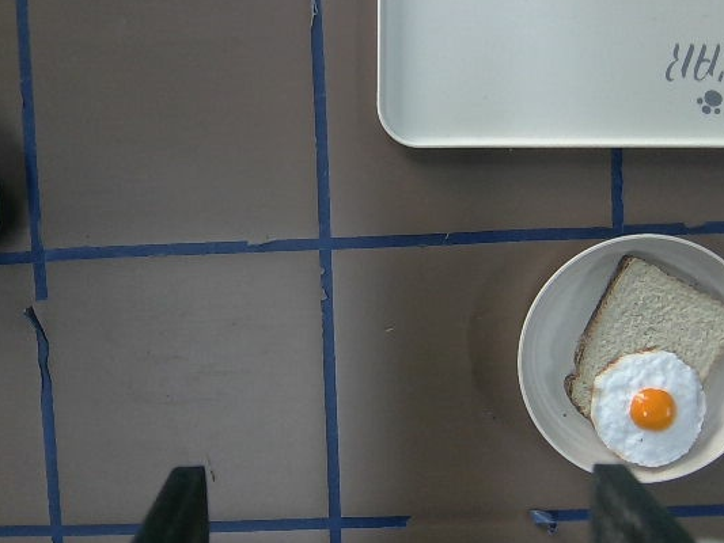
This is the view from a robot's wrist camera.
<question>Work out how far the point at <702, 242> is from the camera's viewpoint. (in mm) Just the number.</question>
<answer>521</answer>
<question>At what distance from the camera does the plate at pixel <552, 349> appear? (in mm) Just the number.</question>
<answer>520</answer>
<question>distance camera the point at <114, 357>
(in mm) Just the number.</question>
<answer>527</answer>
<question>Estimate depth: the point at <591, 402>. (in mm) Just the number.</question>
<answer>506</answer>
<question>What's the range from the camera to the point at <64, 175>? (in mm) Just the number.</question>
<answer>513</answer>
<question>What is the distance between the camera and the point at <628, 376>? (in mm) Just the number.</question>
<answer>500</answer>
